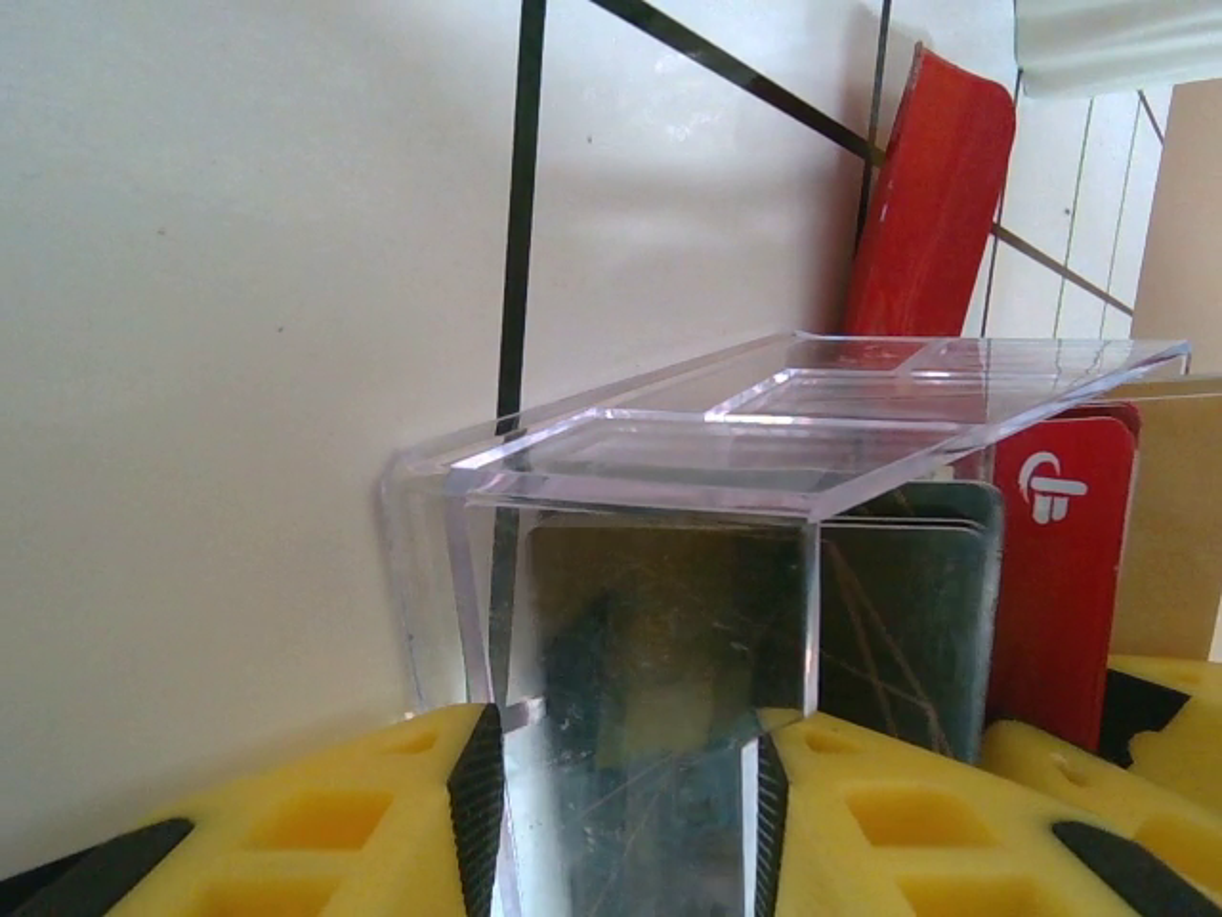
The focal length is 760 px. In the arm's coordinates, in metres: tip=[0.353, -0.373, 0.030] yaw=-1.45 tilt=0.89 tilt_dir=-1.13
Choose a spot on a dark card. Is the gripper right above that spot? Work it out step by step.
Dark card: at (917, 612)
Spot straight below the gripper: (618, 738)
Error right in the picture ≈ 0.020 m
Error up in the picture ≈ 0.018 m
Picture right, in the arm's axes = (cos(yaw), sin(yaw)) = (cos(-1.45), sin(-1.45)) = (0.121, -0.993)
Picture up, in the arm's axes = (-sin(yaw), cos(yaw)) = (0.993, 0.121)
Move = error right × picture right + error up × picture up = 0.020 × (0.121, -0.993) + 0.018 × (0.993, 0.121) = (0.020, -0.018) m
Goal = tip + move = (0.353, -0.373) + (0.020, -0.018) = (0.373, -0.391) m
Length of the move = √(0.020² + (-0.018)²) = 0.027 m
Lined up (within 0.02 m)? 0.027 ≥ 0.02, so no
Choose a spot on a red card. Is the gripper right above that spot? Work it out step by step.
Red card: at (1060, 574)
Spot straight below the gripper: (618, 738)
Error right in the picture ≈ 0.052 m
Error up in the picture ≈ 0.015 m
Picture right, in the arm's axes = (cos(yaw), sin(yaw)) = (cos(-1.45), sin(-1.45)) = (0.121, -0.993)
Picture up, in the arm's axes = (-sin(yaw), cos(yaw)) = (0.993, 0.121)
Move = error right × picture right + error up × picture up = 0.052 × (0.121, -0.993) + 0.015 × (0.993, 0.121) = (0.021, -0.050) m
Goal = tip + move = (0.353, -0.373) + (0.021, -0.050) = (0.374, -0.423) m
Length of the move = √(0.021² + (-0.050)²) = 0.054 m
Lined up (within 0.02 m)? 0.054 ≥ 0.02, so no
